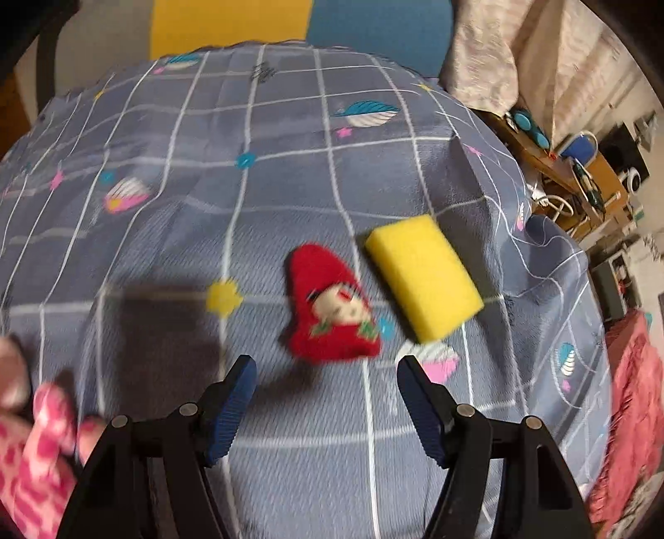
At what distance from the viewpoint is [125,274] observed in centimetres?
15.1

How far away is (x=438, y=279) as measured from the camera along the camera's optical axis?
195 millimetres

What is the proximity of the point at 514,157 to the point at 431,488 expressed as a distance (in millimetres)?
770

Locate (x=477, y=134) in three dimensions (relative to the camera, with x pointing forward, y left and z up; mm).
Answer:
(320, -258, 264)

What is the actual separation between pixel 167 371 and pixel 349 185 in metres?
0.26

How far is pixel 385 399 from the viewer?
0.18 metres

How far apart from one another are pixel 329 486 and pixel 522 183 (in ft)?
1.85

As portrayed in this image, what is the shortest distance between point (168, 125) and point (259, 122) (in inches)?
5.14

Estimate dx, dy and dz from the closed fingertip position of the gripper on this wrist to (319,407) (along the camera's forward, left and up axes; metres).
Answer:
(0.038, 0.005, -0.049)

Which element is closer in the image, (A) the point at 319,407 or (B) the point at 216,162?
(A) the point at 319,407

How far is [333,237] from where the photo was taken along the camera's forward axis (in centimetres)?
22.3

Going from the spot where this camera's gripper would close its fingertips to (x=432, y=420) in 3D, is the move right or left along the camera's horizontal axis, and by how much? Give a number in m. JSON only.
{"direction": "right", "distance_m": 0.037}

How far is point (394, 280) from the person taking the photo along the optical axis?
200mm

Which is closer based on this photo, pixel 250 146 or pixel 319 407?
pixel 319 407

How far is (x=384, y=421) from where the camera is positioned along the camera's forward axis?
174 millimetres

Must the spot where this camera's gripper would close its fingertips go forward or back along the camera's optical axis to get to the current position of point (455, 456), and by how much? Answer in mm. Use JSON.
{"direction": "back", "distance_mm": 75}

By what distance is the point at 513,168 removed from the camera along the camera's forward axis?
0.35 metres

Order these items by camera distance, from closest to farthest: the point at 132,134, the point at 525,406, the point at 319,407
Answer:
the point at 319,407
the point at 525,406
the point at 132,134

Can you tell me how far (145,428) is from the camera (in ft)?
0.20

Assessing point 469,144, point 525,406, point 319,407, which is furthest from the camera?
point 469,144

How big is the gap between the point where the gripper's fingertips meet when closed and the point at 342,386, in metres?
0.06

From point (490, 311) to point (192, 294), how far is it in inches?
10.35

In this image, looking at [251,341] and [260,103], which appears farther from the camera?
[260,103]

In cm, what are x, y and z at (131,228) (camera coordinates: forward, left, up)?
(17.4, 17.3, 5.4)

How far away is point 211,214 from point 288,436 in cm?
19.1

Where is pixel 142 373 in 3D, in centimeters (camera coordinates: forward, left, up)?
(14.2, 13.2, -6.1)

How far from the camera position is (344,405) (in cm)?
17.3
